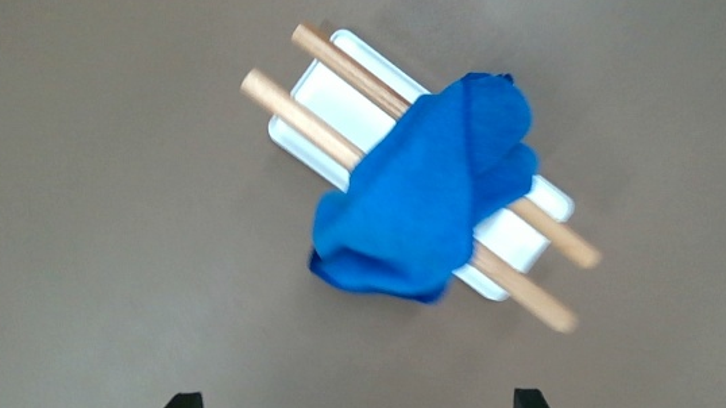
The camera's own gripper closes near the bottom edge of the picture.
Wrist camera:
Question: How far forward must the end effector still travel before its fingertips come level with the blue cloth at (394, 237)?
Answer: around 0.137 meters

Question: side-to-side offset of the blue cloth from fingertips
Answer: 0.010 meters right

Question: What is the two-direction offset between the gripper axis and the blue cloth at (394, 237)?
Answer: 0.010 meters right, then 0.031 meters up

